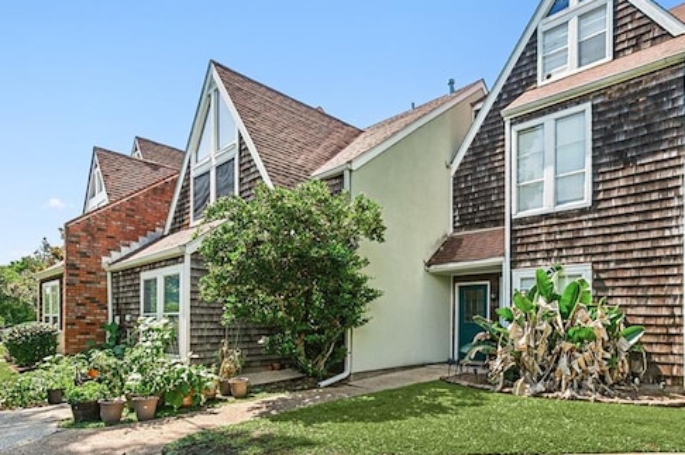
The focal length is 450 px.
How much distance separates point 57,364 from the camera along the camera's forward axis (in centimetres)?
1020

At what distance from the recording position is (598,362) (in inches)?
288

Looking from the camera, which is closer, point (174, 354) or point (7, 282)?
point (174, 354)

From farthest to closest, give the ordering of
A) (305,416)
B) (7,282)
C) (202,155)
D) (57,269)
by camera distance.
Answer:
(7,282)
(57,269)
(202,155)
(305,416)

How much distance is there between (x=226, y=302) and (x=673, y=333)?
8198mm

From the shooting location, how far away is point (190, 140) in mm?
14629

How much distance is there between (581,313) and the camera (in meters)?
7.40

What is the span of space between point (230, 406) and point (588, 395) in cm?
605

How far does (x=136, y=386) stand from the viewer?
7174 millimetres

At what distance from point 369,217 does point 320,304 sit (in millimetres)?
1997

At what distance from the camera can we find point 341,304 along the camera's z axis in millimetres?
8978

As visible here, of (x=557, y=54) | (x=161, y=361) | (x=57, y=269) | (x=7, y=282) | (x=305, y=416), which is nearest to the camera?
(x=305, y=416)

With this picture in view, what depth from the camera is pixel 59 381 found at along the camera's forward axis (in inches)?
352

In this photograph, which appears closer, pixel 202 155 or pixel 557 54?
pixel 557 54

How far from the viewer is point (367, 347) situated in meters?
10.2

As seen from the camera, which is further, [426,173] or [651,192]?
[426,173]

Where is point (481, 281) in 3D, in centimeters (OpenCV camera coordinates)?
(362, 140, 1142)

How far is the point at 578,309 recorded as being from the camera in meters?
7.49

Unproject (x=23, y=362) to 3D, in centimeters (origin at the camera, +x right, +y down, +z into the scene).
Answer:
(-1010, 431, 1429)

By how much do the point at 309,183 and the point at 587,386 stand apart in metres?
6.16

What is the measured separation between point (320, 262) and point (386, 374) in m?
3.40

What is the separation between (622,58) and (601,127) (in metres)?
1.73

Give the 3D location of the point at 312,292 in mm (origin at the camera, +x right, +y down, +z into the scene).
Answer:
(-612, 1327, 9028)
